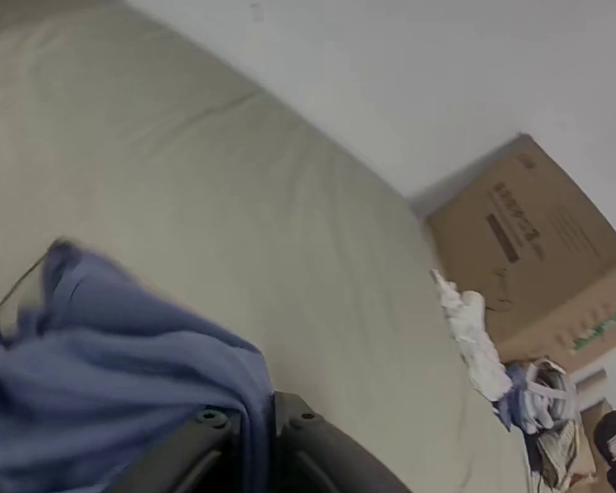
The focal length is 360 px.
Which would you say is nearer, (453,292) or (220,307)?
(220,307)

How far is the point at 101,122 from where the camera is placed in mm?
425

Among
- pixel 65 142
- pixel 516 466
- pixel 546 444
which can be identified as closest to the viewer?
pixel 65 142

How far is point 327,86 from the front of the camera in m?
0.998

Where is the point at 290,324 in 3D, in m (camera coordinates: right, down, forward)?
(-0.022, 0.101, 0.457)

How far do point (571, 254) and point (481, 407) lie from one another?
452 millimetres

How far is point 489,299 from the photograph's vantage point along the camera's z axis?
3.080 feet

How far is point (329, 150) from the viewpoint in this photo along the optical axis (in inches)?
38.71

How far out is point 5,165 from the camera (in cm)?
28.4

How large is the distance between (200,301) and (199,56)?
0.717 meters

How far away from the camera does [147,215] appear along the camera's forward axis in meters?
0.394

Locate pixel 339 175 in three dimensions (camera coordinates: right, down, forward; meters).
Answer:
(0.084, -0.183, 0.915)

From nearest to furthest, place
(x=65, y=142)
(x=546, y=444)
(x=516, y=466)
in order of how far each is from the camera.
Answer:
(x=65, y=142)
(x=516, y=466)
(x=546, y=444)

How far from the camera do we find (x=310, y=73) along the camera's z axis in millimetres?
969

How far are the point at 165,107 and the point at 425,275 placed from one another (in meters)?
0.739

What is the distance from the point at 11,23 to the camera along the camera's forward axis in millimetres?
393

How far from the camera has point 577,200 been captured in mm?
830

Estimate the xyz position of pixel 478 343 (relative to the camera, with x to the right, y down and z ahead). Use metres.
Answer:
(0.430, 0.239, 0.815)

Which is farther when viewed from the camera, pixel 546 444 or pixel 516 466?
pixel 546 444

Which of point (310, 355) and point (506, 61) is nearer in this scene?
point (310, 355)

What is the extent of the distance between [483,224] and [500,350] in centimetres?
41.9

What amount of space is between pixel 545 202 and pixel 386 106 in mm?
566

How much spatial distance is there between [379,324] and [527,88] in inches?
38.17
